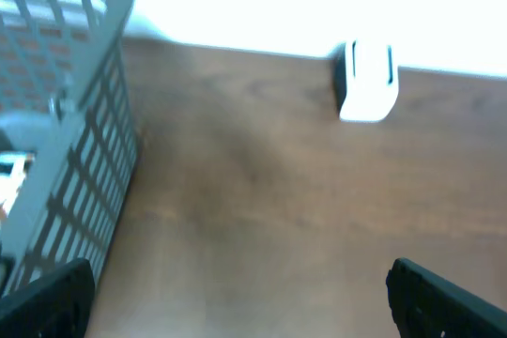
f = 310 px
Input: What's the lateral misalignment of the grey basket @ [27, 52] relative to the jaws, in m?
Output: 0.243 m to the left
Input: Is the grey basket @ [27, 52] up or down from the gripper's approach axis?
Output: up
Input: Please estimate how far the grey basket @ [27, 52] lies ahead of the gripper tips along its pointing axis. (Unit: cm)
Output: 30.1 cm
